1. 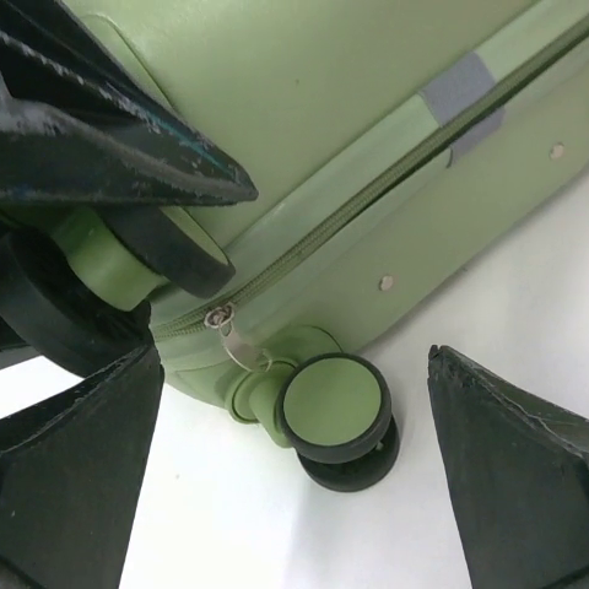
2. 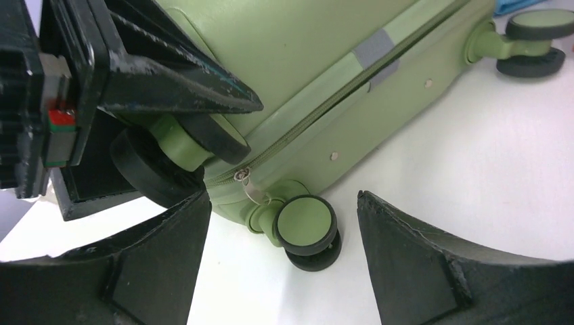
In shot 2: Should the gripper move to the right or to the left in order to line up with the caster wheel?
Left
